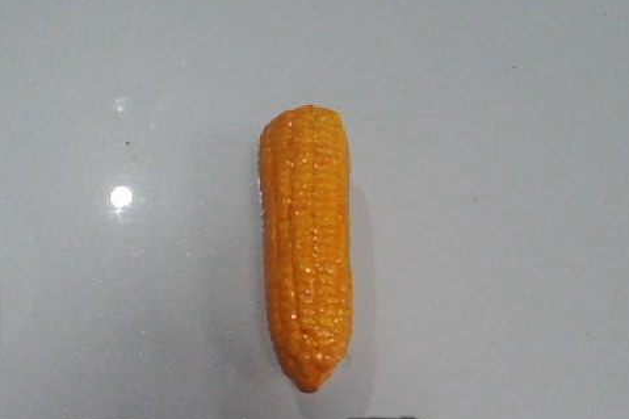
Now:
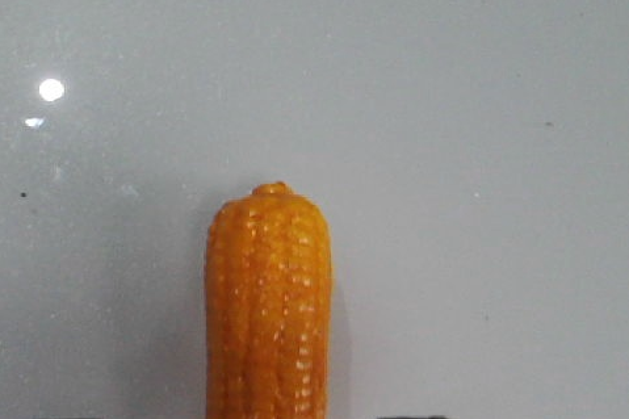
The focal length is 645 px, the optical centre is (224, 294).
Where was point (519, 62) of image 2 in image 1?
[483, 27]
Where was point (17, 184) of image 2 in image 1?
[122, 137]
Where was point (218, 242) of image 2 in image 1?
[266, 139]
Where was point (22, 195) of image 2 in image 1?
[126, 143]
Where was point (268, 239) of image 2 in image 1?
[300, 129]
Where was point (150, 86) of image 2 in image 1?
[213, 66]
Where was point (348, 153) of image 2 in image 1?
[359, 97]
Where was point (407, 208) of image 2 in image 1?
[407, 129]
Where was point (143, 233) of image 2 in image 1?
[213, 160]
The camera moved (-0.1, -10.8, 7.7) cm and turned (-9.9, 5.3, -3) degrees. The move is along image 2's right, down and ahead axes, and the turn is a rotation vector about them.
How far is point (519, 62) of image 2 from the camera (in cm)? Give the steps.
Match in image 1: (483, 27)
Lens distortion: small
Corrected for the turn = (483, 27) rotated by (9.9, -5.3, 3) degrees = (453, -89)
Disparity in y = -89 - 62 = -151 px
Pixels from centre = -89 - 294 = -383 px
Depth = (focal length * move down - pixels from centre * move ahead) / disparity = (645 * (-10.8) - (-383) * 7.7) / (-151) = (-6966 - (-2949.1)) / (-151) = -4016.9 / (-151) = 26.6 cm
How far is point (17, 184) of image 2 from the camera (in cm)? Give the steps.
Match in image 1: (122, 137)
Lens distortion: small
Corrected for the turn = (122, 137) rotated by (9.9, -5.3, 3) degrees = (64, 1)
Disparity in y = 1 - 184 = -183 px
Pixels from centre = 1 - 294 = -293 px
Depth = (focal length * move down - pixels from centre * move ahead) / disparity = (645 * (-10.8) - (-293) * 7.7) / (-183) = (-6966 - (-2256.1)) / (-183) = -4709.9 / (-183) = 25.7 cm
